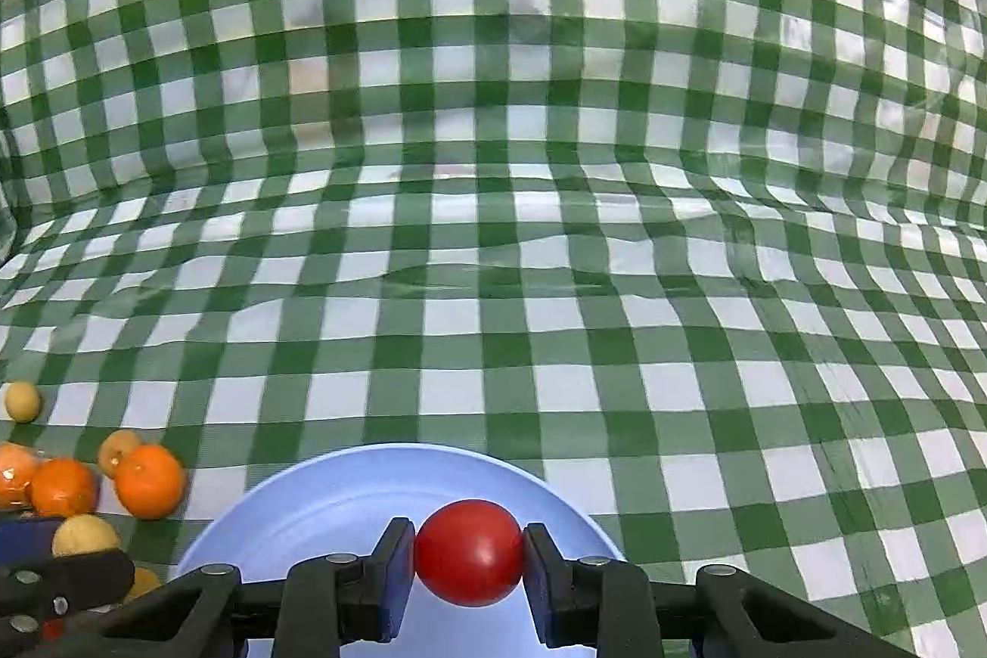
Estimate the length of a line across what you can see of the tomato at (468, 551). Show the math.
Physical span ~ 2.7 cm
Endpoints: (468, 499), (468, 606)
Span in pixels = 606 - 499 = 107 px
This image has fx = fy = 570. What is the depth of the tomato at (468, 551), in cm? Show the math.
Distance = focal length * physical span / span in pixels = 570 * 2.7 / 107 = 14.4 cm
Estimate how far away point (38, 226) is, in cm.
43.7
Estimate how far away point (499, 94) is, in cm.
42.0
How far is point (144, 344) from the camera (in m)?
0.323
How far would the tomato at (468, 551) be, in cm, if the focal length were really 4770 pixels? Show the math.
Distance = focal length * physical span / span in pixels = 4770 * 2.7 / 107 = 120.4 cm
